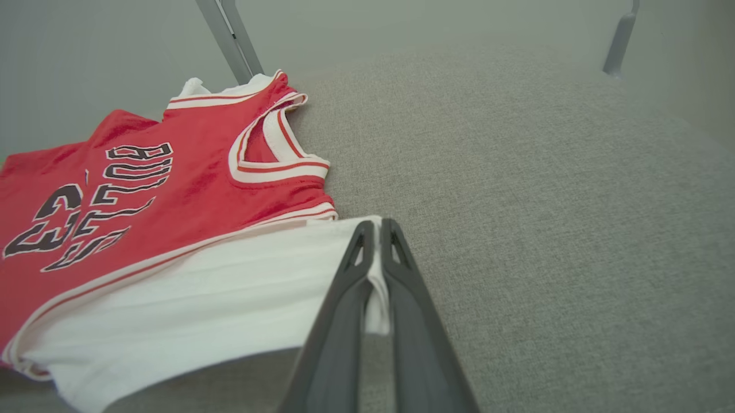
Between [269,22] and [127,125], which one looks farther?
[269,22]

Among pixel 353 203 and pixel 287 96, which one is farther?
pixel 287 96

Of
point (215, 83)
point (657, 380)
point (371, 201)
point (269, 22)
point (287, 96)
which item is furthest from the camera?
point (215, 83)

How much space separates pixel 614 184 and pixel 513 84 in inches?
5.71

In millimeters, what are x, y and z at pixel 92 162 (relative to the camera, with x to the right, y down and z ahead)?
(-272, -43, 269)

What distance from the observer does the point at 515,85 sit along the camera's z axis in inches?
10.80

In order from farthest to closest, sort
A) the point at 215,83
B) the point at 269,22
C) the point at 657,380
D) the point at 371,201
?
the point at 215,83
the point at 269,22
the point at 371,201
the point at 657,380

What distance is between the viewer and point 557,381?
0.388 ft

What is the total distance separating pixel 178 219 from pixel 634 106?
37.4 cm

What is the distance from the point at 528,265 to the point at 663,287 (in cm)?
6.3

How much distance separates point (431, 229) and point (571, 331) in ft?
0.28

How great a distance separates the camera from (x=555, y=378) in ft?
0.39

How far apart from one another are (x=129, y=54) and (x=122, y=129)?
1.699 feet

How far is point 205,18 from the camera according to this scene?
62.1 cm

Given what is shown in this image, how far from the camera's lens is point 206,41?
65.2 cm

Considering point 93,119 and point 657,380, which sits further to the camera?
point 93,119

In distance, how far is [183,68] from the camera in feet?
2.25

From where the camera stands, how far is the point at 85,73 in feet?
2.16

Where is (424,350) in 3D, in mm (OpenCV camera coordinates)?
(12, 31, 60)

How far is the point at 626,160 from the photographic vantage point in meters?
0.19

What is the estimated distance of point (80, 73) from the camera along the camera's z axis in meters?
0.66

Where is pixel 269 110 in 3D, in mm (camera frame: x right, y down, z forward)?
(-100, -97, 288)

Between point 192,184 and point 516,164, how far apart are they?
251mm
